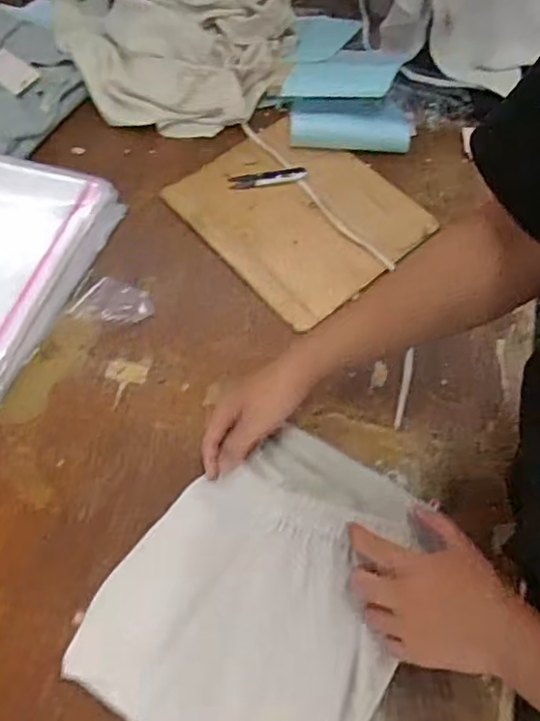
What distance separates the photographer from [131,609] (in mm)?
568

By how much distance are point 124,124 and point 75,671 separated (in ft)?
2.18

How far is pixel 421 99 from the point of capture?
82.1 centimetres

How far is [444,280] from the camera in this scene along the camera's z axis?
1.611ft

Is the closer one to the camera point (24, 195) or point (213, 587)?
point (213, 587)

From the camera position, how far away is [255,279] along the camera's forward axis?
0.74m

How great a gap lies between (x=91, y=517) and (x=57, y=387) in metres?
0.14

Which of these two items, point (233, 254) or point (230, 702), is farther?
point (233, 254)

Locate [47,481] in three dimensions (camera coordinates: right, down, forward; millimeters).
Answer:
(-219, 116, 644)

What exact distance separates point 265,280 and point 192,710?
429 mm

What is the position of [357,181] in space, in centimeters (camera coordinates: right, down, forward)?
(11.8, -24.2, 80.1)

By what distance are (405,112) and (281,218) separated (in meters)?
0.24

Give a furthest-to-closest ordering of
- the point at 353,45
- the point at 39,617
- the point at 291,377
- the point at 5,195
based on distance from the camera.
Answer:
the point at 353,45 → the point at 5,195 → the point at 39,617 → the point at 291,377

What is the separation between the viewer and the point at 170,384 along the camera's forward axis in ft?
2.26

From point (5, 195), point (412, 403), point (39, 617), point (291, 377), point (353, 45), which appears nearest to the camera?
point (291, 377)

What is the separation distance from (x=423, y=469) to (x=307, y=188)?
1.273 ft

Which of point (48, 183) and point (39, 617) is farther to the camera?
point (48, 183)

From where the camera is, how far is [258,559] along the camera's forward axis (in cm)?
58.1

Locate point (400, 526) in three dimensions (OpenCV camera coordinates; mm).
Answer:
(118, 147, 581)

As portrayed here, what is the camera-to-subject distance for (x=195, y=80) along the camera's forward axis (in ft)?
2.73

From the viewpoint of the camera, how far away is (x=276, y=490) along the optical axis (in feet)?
1.93

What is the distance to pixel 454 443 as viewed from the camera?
0.65 meters

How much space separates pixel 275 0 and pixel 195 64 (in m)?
0.18
